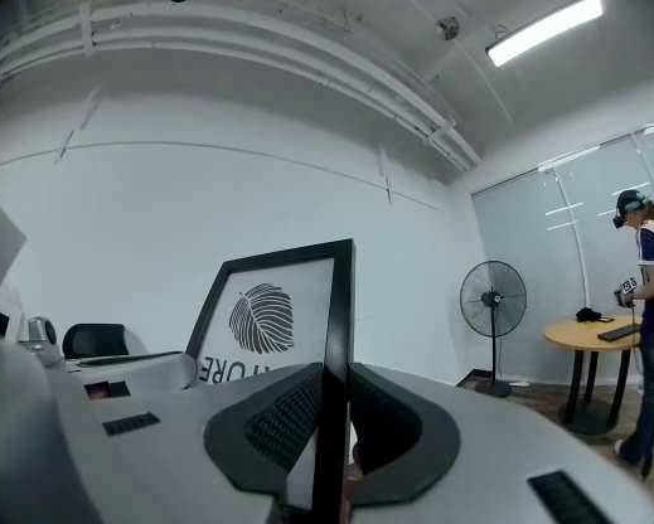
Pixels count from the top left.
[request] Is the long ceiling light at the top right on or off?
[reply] The long ceiling light is on.
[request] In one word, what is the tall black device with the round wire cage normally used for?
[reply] Cooling
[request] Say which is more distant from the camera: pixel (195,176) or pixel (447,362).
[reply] pixel (447,362)
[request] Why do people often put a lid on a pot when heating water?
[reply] A lid keeps heat in, so the water boils faster.
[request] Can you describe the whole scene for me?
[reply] A black-framed picture with a leaf design is held between two dark gripper fingers in a white-walled room. Behind it are a black chair, a standing fan and a round wooden-topped table. At the right edge, a person wearing a headset stands by the table, and white pipes run along the wall near the ceiling.
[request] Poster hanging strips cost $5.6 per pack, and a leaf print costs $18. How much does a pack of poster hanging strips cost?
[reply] A pack of poster hanging strips costs $5.6.
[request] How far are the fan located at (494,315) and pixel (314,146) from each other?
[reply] 2.31 metres
